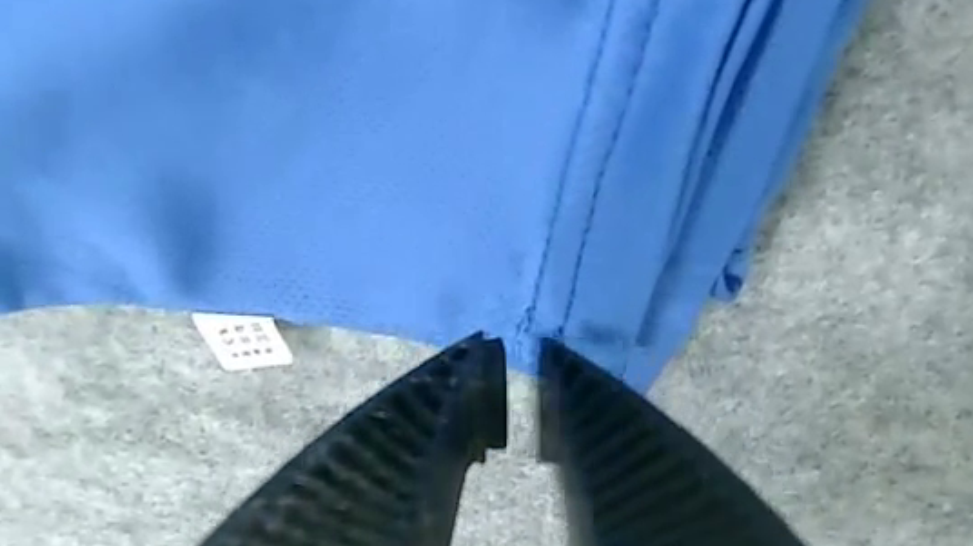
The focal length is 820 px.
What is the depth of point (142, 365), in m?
0.181
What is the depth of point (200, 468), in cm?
20.2
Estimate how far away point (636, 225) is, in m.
0.134
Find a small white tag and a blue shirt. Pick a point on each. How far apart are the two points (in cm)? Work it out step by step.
Small white tag: at (244, 343), depth ~ 17.1 cm
Blue shirt: at (349, 68), depth ~ 13.4 cm
Offset across the image ~ 5.8 cm
Depth offset = 17.1 - 13.4 = 3.7 cm
Straight-line distance = sqrt(offset across the image**2 + depth offset**2) = sqrt(5.8**2 + 3.7**2) = 6.9 cm
